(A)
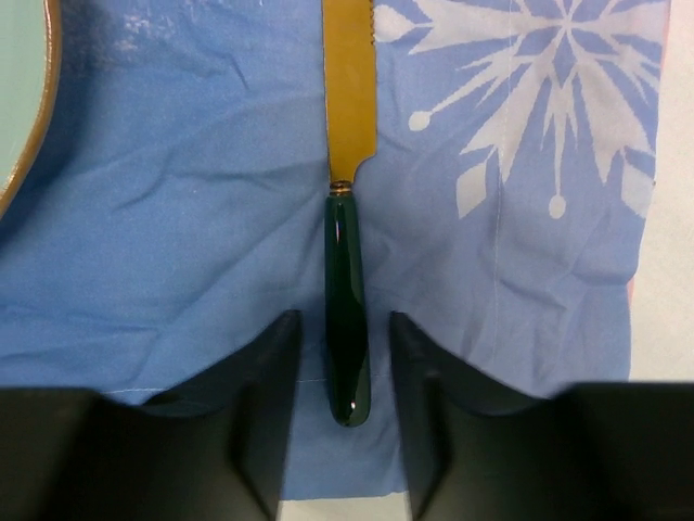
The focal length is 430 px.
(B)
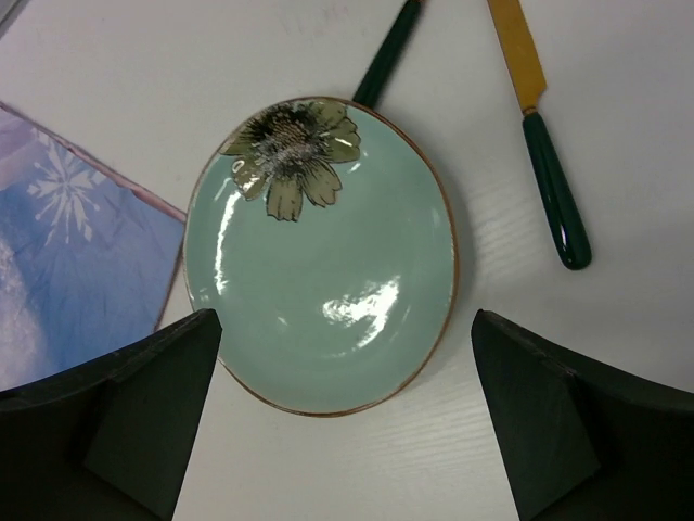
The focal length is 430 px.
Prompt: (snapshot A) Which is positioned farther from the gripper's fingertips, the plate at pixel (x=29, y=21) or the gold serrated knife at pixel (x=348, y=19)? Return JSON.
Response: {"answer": "plate"}

